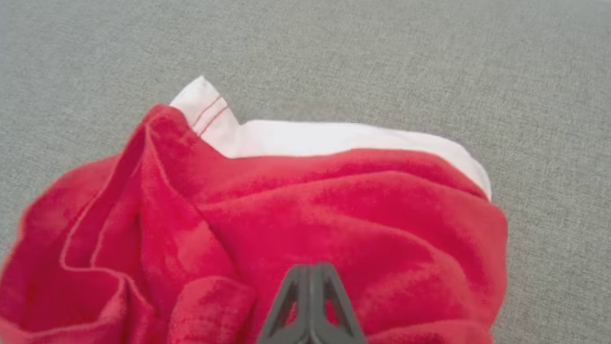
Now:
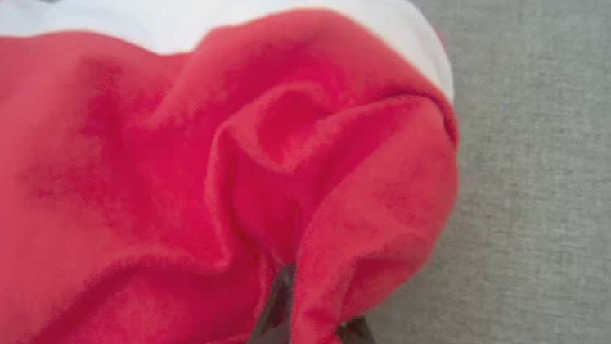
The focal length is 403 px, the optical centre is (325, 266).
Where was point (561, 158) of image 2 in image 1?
[577, 325]
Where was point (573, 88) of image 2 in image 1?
[592, 279]
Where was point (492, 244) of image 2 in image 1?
out of view
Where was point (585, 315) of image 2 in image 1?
out of view
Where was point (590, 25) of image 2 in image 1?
[608, 238]
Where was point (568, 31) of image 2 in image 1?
[593, 239]
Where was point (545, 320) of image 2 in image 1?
out of view
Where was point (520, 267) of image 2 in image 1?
out of view
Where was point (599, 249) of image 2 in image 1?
out of view
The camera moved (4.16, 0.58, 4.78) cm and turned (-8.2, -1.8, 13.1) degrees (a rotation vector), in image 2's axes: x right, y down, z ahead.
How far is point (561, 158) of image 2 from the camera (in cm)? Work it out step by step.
Same point in image 1: (577, 325)
Lens distortion: small
Corrected for the turn = (577, 325) rotated by (8.2, 1.8, -13.1) degrees = (595, 207)
Parallax in y = 207 − 158 = 49 px
Pixels from centre = 207 − 266 = -59 px
Depth = (focal length × move down − pixels from centre × move ahead) / parallax = (403 × 0.58 − (-59) × 4.78) / 49 = (233.74 − (-282.02)) / 49 = 515.76 / 49 = 10.5 cm
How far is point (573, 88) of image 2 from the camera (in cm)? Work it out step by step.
Same point in image 1: (592, 279)
Lens distortion: small
Corrected for the turn = (592, 279) rotated by (8.2, 1.8, -13.1) degrees = (604, 156)
Parallax in y = 156 − 88 = 68 px
Pixels from centre = 156 − 266 = -110 px
Depth = (focal length × move down − pixels from centre × move ahead) / parallax = (403 × 0.58 − (-110) × 4.78) / 68 = (233.74 − (-525.8)) / 68 = 759.54 / 68 = 11.2 cm
